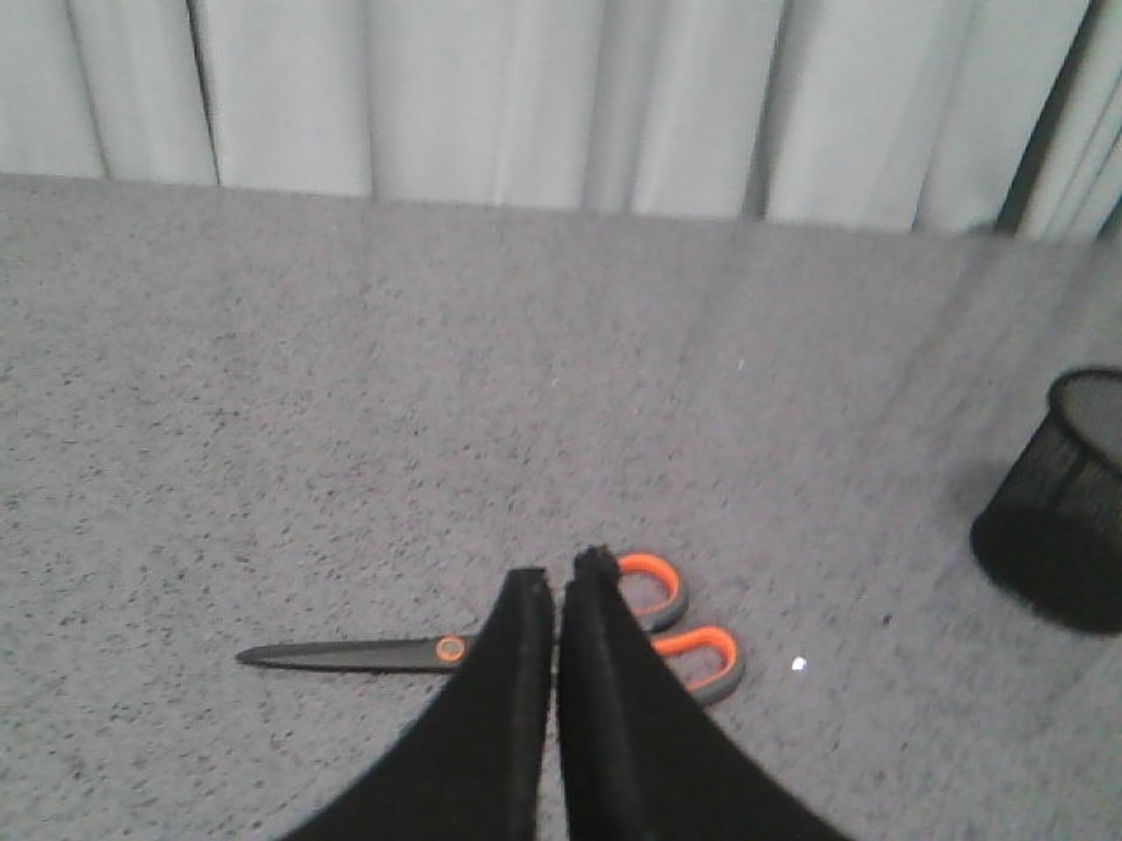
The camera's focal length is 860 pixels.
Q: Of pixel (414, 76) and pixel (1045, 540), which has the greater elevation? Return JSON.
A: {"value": "pixel (414, 76)"}
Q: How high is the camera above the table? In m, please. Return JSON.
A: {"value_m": 0.311}
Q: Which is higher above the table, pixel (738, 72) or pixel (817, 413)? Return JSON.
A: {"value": "pixel (738, 72)"}
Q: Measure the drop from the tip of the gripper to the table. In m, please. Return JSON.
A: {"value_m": 0.213}
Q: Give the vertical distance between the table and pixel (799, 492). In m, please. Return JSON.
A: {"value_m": 0.000}
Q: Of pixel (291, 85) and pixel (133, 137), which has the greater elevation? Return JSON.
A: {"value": "pixel (291, 85)"}
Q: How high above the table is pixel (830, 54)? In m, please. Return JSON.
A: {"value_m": 0.127}
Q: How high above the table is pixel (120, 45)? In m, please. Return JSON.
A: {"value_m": 0.092}
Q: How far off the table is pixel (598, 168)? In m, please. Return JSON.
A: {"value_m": 0.023}
